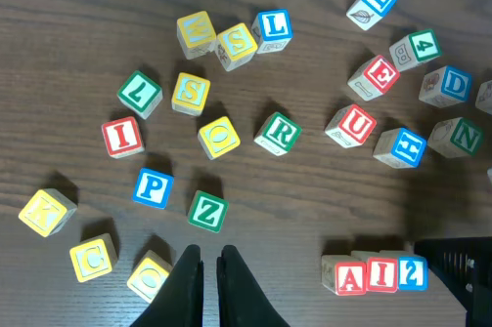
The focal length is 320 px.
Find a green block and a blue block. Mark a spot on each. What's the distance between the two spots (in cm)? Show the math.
Green block: pixel (208, 208), depth ~ 28.4 cm
Blue block: pixel (154, 184), depth ~ 28.1 cm
Gap across the image ~ 5.3 cm
Depth gap = 28.4 - 28.1 = 0.3 cm
Total distance = sqrt(gap across the image**2 + depth gap**2) = sqrt(5.3**2 + 0.3**2) = 5.3 cm
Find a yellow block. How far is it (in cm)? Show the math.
Position in the image: (237, 42)
Edges: (230, 28), (244, 56)
Apparent span = sqrt((244 - 230)**2 + (56 - 28)**2) = 31 px
Actual span ~ 3.0 cm
Distance = focal length * actual span / apparent span = 320 * 3.0 / 31 = 31.0 cm
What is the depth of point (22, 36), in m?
0.312
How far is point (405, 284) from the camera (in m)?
0.294
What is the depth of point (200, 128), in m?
0.321
